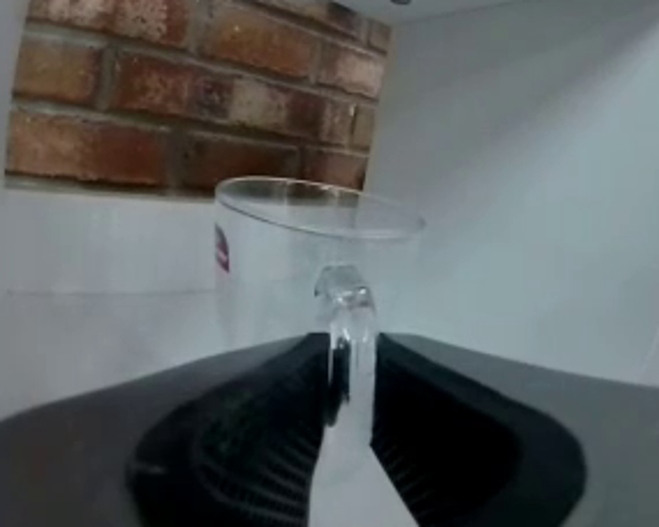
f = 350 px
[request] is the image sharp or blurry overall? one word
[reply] Blurry
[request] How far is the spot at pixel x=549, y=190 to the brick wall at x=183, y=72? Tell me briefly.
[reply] 288mm
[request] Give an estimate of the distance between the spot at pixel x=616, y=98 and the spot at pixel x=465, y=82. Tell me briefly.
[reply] Somewhere around 95mm.
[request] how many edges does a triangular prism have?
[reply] 9 edges
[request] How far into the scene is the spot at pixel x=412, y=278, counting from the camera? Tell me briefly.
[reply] Estimated at 254mm.
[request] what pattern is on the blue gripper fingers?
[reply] The gripper fingers are black, not blue, and have a ribbed pattern on their inner faces.
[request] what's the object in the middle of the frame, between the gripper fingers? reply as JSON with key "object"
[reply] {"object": "clear glass mug"}
